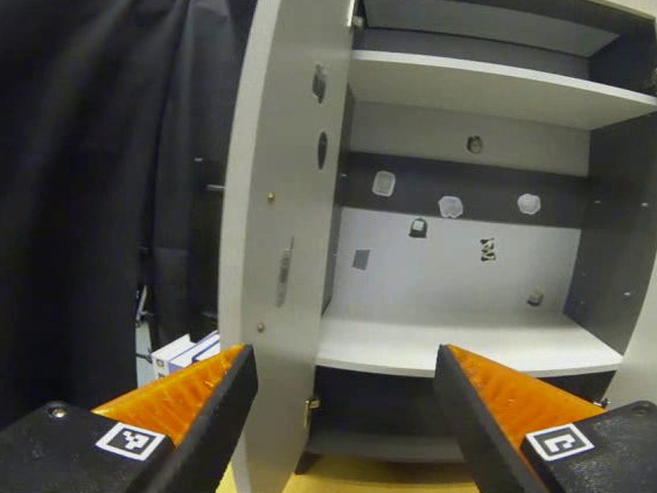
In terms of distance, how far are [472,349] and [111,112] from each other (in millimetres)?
771

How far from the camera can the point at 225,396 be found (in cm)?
11.7

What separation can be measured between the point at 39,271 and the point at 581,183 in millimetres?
1006

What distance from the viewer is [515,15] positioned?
0.44m

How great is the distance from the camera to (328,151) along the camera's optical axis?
0.35m

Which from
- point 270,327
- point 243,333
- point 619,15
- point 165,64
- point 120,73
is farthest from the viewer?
point 165,64

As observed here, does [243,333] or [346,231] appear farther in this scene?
[346,231]

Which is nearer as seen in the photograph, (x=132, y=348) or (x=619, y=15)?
(x=619, y=15)

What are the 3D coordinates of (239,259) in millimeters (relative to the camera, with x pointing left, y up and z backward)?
(46, -9, -189)

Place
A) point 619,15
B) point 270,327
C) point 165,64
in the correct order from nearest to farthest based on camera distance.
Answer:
point 270,327
point 619,15
point 165,64

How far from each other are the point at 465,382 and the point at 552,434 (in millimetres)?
49

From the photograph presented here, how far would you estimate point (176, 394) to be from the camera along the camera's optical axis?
0.11 m

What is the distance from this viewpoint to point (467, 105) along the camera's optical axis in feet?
1.87

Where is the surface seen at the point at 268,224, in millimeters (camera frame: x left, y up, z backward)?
(35, 14, -218)

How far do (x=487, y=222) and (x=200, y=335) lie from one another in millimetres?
685

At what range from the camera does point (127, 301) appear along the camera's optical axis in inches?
28.81

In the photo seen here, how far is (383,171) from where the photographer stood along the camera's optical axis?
0.67 metres

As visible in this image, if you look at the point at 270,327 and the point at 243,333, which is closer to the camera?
the point at 243,333

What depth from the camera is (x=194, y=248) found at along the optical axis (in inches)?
30.83

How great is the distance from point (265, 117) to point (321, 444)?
53.3 cm

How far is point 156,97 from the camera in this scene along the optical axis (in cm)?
67.7

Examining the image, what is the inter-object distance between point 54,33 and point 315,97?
1.629 feet

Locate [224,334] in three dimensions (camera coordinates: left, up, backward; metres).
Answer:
(0.058, -0.058, -0.200)
